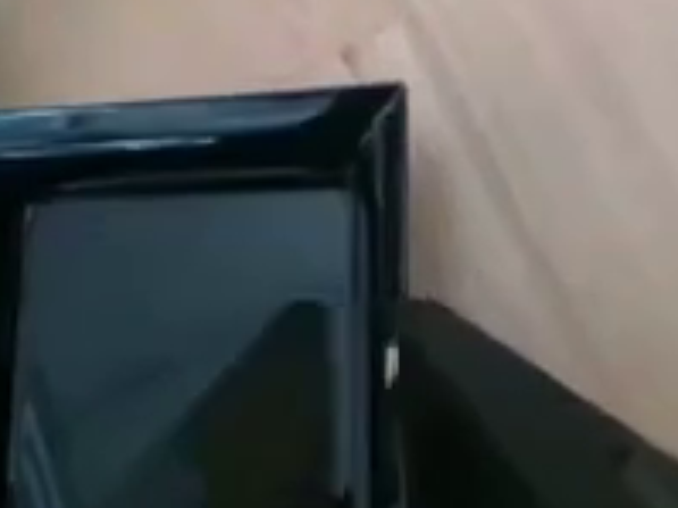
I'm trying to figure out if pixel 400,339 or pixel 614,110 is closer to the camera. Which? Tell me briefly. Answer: Looking at pixel 400,339 and pixel 614,110, the camera sits closer to pixel 400,339.
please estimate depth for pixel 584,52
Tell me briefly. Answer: From where the picture was taken, pixel 584,52 is about 14.0 centimetres away.
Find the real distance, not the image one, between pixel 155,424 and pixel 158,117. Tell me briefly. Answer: Going straight from pixel 155,424 to pixel 158,117 covers 3.6 centimetres.
